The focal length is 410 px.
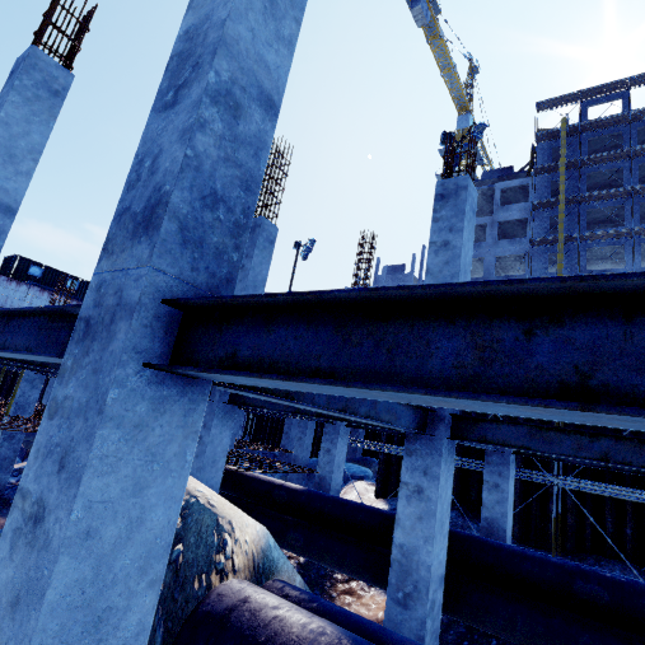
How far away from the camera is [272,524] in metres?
9.58

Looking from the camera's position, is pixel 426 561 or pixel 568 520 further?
pixel 568 520

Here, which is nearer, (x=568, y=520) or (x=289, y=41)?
(x=289, y=41)

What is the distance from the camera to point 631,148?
3485 centimetres

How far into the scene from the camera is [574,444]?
5230 mm

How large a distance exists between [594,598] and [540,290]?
755 centimetres

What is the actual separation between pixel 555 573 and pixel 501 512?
2989 millimetres

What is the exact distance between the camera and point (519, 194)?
144 feet

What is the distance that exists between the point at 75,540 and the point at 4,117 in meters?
6.46

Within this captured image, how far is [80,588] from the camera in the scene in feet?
6.46

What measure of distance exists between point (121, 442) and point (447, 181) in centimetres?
689

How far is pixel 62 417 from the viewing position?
2.25m

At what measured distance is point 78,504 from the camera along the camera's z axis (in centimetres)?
196

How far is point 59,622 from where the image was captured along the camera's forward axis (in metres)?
1.90

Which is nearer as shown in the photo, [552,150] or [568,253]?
[568,253]

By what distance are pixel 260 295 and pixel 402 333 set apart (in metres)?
0.68

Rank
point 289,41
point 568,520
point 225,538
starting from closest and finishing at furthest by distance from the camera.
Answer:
1. point 289,41
2. point 225,538
3. point 568,520

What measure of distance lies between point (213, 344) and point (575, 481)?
12883mm

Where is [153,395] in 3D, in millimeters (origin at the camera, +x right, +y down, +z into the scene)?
(-912, 393, 2257)

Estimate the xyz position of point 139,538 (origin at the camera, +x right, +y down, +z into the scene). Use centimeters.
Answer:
(-96, 113, 220)

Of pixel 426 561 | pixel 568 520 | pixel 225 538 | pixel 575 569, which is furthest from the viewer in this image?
pixel 568 520

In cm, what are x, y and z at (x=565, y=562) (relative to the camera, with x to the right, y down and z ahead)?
(410, 405, 671)

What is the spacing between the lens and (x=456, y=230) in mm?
6867
